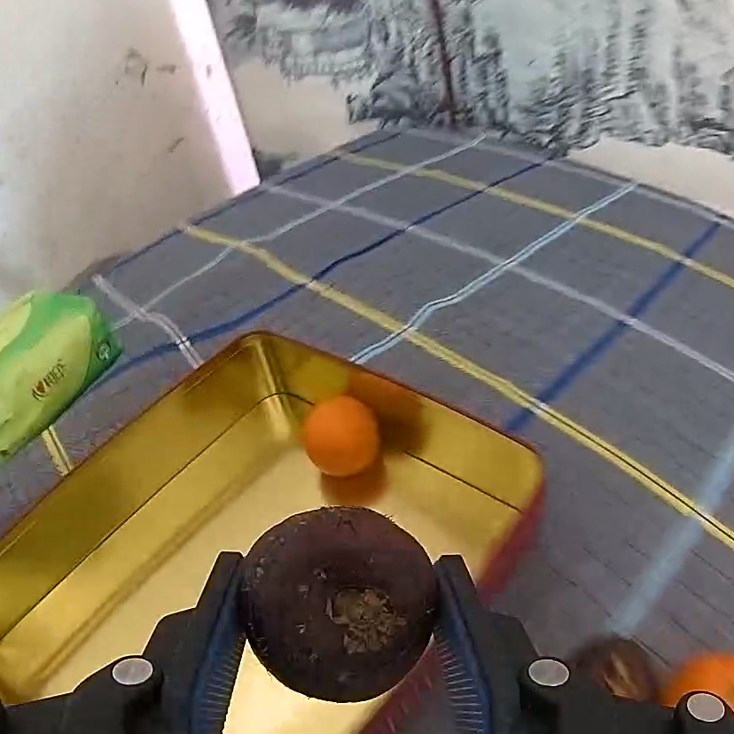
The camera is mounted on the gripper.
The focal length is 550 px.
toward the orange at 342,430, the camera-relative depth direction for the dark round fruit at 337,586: farther
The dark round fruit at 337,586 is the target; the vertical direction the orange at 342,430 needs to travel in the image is down.
